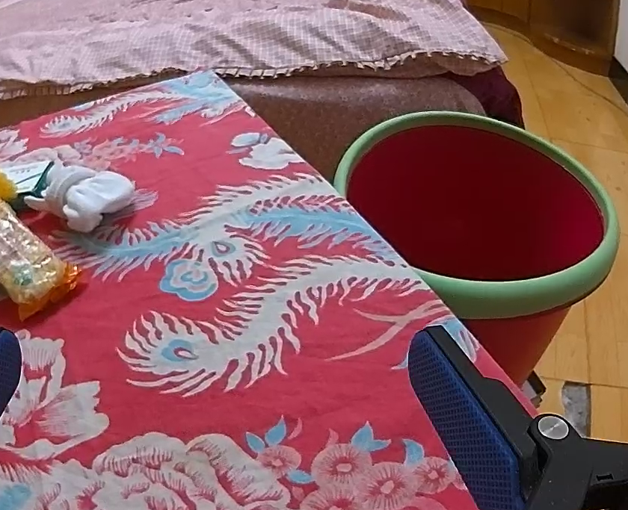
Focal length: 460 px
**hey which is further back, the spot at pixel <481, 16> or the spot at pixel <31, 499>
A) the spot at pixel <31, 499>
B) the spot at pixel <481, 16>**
B)

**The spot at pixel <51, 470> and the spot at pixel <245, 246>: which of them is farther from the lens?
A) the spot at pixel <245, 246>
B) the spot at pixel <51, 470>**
A)

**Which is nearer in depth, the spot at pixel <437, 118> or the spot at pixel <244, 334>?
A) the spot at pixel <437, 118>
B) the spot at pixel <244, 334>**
B)

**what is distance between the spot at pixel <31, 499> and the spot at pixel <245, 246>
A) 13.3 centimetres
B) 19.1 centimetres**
B)

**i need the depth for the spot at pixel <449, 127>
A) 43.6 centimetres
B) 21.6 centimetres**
A)

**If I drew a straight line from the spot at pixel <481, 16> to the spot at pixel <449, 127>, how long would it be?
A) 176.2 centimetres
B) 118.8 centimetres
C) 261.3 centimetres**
C)

